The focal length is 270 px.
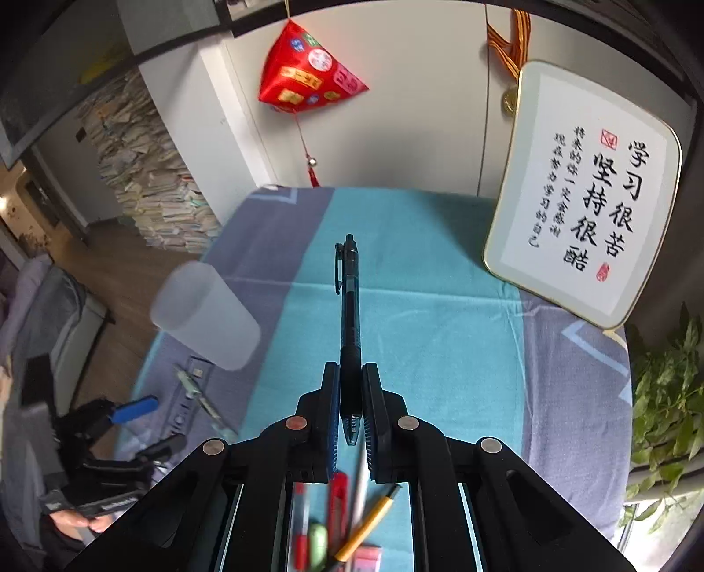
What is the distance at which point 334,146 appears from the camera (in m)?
0.54

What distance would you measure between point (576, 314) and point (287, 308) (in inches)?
12.62

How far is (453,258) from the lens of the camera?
0.940 ft

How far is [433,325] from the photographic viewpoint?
0.816 feet

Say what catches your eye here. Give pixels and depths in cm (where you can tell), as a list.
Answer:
- black pen (349, 308): 14.7 cm
- framed calligraphy board (585, 206)

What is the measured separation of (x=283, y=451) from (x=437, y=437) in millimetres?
44

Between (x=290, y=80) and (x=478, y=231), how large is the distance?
0.36 metres

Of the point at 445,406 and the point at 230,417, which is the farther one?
the point at 230,417

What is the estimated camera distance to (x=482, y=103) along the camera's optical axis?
1.170ft

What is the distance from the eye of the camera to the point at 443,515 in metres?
0.04

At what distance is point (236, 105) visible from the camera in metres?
0.47

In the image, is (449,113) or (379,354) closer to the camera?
(379,354)

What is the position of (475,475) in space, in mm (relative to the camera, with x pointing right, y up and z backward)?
(36, -50, -60)

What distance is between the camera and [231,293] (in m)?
0.23

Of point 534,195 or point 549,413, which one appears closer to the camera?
point 549,413

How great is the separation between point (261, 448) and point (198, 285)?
19.0 centimetres

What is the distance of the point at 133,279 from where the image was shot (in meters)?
1.24

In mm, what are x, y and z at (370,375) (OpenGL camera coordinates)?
(8, -30, -107)
